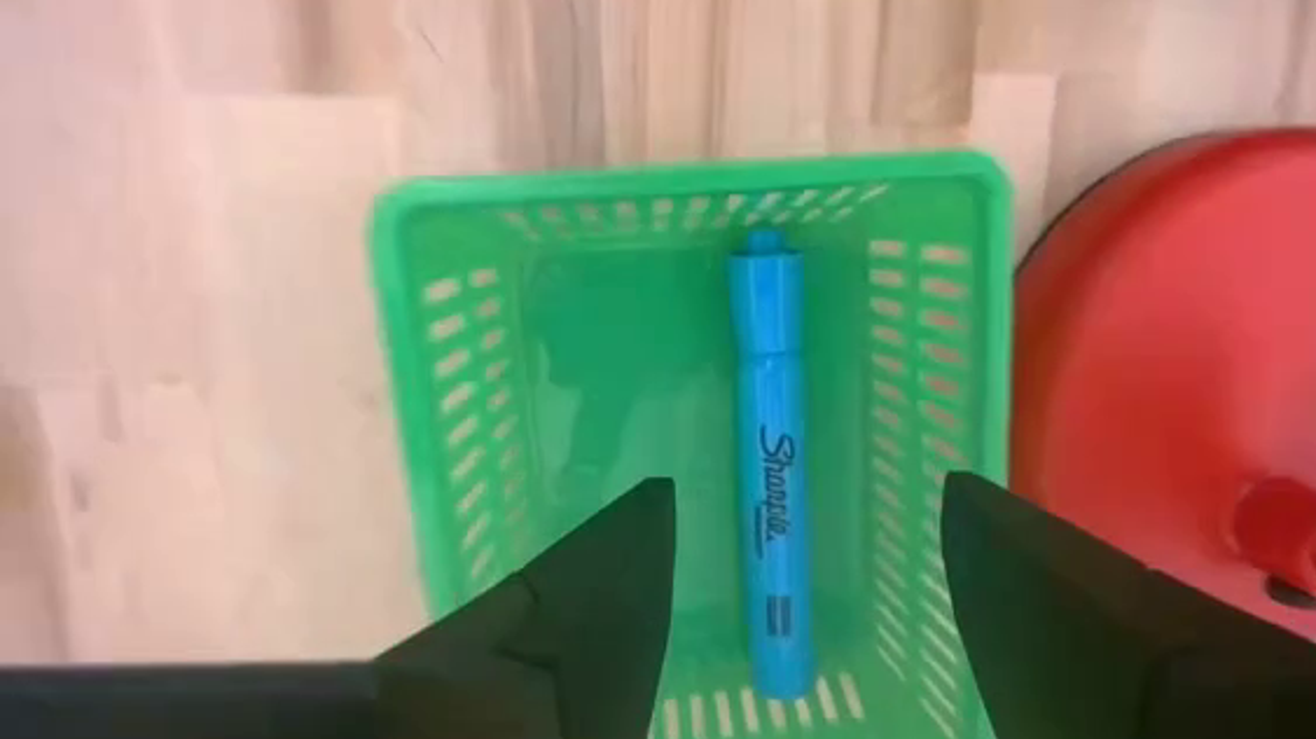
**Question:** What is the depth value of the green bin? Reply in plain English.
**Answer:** The camera is 14.7 cm from the green bin.

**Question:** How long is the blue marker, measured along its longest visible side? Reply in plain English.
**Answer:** around 12.0 cm

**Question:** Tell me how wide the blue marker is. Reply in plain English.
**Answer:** Roughly 1.6 cm.

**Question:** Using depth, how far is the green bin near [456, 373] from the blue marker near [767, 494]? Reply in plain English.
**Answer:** Around 7.9 cm, point to point.

